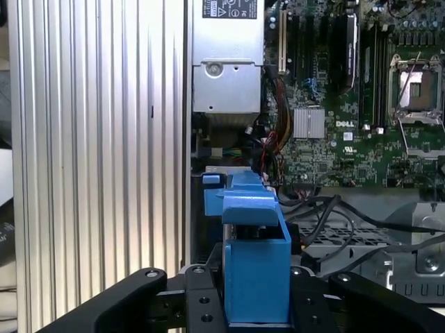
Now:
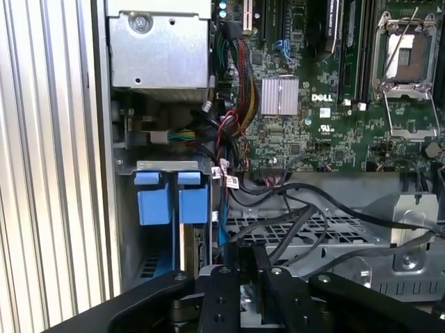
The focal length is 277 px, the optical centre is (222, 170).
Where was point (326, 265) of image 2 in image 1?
[354, 262]
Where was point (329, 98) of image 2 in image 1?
[351, 124]
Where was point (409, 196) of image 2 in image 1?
[425, 204]
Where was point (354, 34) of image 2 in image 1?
[370, 72]
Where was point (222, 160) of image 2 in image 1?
[263, 173]
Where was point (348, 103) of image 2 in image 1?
[368, 128]
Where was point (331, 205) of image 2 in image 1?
[356, 217]
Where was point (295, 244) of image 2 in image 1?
[326, 244]
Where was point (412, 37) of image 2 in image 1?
[421, 73]
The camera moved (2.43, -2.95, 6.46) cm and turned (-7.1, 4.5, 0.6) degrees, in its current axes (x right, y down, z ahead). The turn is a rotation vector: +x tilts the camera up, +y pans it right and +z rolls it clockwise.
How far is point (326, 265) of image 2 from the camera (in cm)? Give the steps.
Match in image 1: (354, 262)
Lens distortion: small
Without the rotation = (354, 262) rotated by (7.1, -4.5, -0.6) degrees = (325, 222)
Disparity in y = 222 − 265 = -43 px
Pixels from centre = 222 − 170 = 52 px
Depth = (focal length × move down − pixels from centre × move ahead) / disparity = (277 × (-2.95) − 52 × 6.46) / (-43) = (-817.15 − 335.92) / (-43) = -1153.07 / (-43) = 26.8 cm
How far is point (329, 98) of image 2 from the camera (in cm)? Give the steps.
Match in image 1: (351, 124)
Lens distortion: small
Without the rotation = (351, 124) rotated by (7.1, -4.5, -0.6) degrees = (328, 89)
Disparity in y = 89 − 98 = -9 px, too small to triangulate
Depth ≈ 33.5 cm
